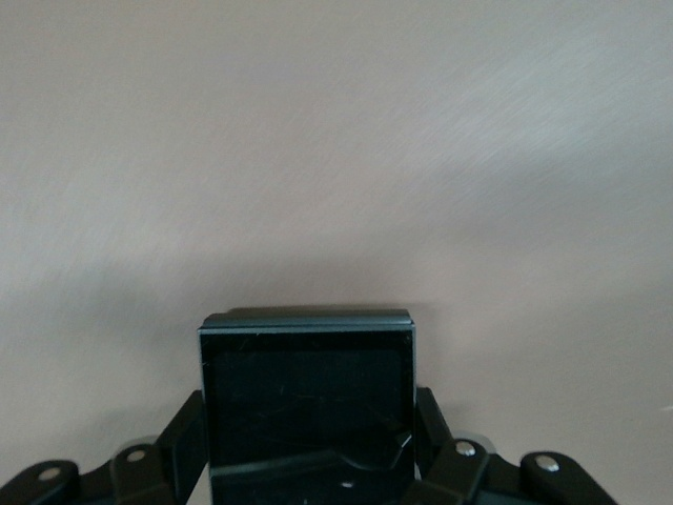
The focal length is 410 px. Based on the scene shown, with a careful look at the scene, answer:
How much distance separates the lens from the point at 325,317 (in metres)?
0.137

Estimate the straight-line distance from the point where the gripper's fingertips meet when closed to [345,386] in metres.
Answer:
0.039

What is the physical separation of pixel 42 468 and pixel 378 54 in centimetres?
15.7

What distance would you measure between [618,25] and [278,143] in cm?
12.5

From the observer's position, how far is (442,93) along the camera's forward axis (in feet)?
0.468

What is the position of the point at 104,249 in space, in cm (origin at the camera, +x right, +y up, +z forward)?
(-8.7, 0.2, 15.0)

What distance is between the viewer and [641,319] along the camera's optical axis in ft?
0.484

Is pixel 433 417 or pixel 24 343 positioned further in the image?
pixel 24 343

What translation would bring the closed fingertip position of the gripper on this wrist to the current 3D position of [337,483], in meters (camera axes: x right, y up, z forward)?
(0.010, -0.015, -0.031)

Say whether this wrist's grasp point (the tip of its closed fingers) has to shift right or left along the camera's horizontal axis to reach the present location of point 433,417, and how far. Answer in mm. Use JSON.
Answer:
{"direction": "right", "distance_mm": 41}

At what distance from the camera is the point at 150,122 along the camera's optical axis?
146 mm

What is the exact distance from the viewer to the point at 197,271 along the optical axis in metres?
0.150

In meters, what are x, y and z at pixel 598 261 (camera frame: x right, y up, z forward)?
(0.094, -0.003, 0.146)

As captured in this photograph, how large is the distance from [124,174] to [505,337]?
0.152m

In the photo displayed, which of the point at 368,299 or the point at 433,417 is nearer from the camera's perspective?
the point at 433,417

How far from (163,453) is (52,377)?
7.2 cm

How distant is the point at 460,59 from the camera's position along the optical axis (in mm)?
142

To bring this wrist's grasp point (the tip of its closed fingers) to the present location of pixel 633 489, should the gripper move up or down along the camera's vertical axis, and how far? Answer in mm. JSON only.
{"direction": "down", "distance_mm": 29}

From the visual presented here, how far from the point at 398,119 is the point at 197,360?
4.52 inches

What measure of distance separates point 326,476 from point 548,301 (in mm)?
99

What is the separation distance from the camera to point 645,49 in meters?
0.140

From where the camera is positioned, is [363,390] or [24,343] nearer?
[363,390]

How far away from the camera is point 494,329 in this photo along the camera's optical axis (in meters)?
0.149

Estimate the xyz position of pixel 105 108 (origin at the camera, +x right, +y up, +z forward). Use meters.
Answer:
(-0.084, 0.052, 0.146)

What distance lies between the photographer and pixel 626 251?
0.146 meters
